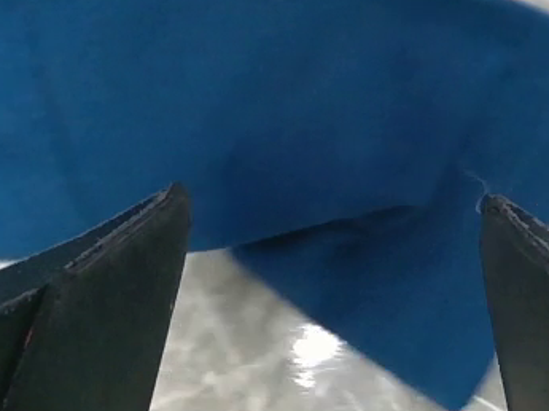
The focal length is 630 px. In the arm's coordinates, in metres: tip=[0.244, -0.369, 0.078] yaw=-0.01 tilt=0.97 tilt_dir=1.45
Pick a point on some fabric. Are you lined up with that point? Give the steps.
Fabric: at (336, 101)
Spot straight below the gripper: (315, 201)
Offset right in the picture ≈ 0.006 m
Offset up in the picture ≈ 0.030 m
Picture right, in the arm's axes = (cos(yaw), sin(yaw)) = (cos(-0.01), sin(-0.01)) = (1.000, -0.010)
Picture up, in the arm's axes = (-sin(yaw), cos(yaw)) = (0.010, 1.000)
Move = offset right × picture right + offset up × picture up = 0.006 × (1.000, -0.010) + 0.030 × (0.010, 1.000) = (0.006, 0.030) m
Target = tip + move = (0.244, -0.369) + (0.006, 0.030) = (0.250, -0.339) m
Length of the move = √(0.006² + 0.030²) = 0.031 m
Lined up (within 0.02 m)? 0.031 ≥ 0.02, so no
